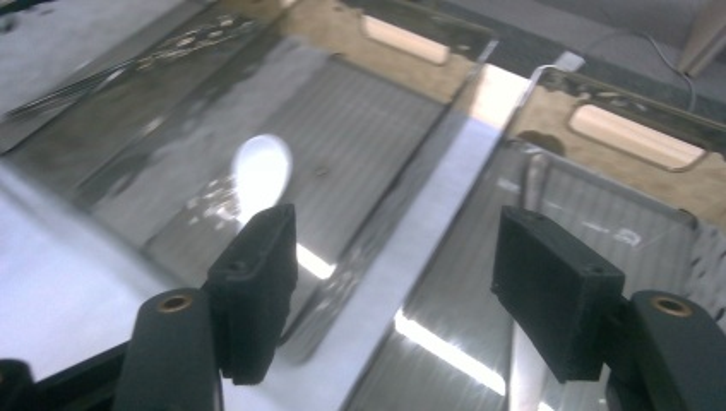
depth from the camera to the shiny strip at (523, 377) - 8.8 in
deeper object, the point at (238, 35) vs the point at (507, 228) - the point at (238, 35)
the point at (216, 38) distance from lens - 15.2 in
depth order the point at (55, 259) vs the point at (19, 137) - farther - the point at (19, 137)
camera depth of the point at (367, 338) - 9.4 in
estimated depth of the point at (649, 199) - 11.2 in
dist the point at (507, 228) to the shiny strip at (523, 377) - 6.8 in
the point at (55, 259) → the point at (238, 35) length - 10.4 in
